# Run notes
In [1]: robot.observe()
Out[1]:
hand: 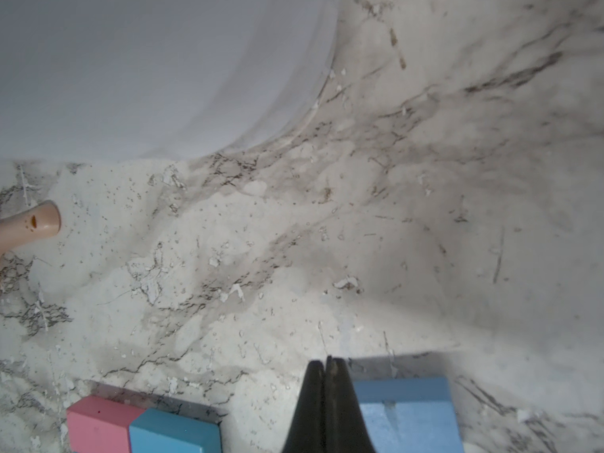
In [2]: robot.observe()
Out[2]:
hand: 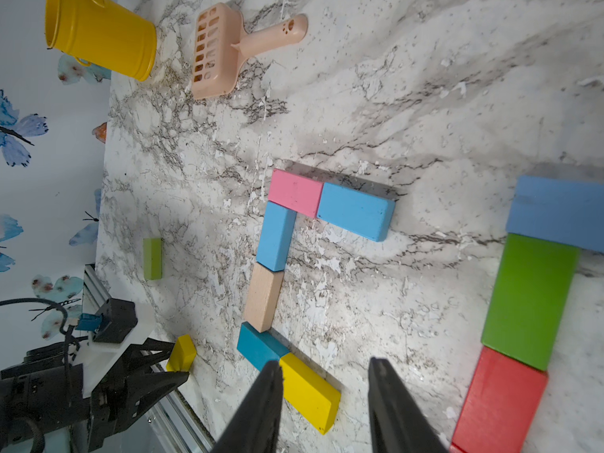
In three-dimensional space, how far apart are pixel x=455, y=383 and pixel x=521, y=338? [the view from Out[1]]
1.2 in.
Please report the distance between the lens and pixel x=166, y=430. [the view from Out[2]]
16.3 in.
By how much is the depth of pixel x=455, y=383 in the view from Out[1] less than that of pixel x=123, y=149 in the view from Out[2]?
17.0 in.
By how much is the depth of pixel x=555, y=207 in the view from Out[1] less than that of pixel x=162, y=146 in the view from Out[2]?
13.6 in.
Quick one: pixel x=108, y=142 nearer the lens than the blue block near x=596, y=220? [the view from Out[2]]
Nope.
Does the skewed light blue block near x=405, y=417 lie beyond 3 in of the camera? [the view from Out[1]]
Yep.
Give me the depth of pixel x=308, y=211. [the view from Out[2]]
8.8 in.
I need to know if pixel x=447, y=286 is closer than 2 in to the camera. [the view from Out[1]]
Nope.
